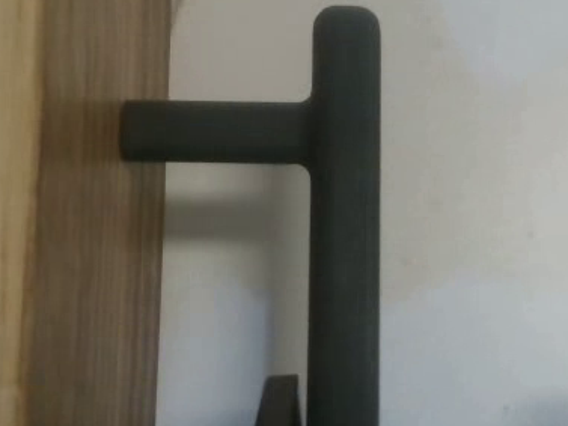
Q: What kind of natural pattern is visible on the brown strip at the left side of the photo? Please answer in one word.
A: Woodgrain
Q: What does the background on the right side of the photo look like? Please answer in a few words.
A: A pale, off-white surface
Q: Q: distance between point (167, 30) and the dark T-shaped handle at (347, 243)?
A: 12.9 cm.
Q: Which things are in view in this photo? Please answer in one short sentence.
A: A dark bar-style handle, a brown wooden surface, a pale background and a dark tip at the bottom edge are in view.
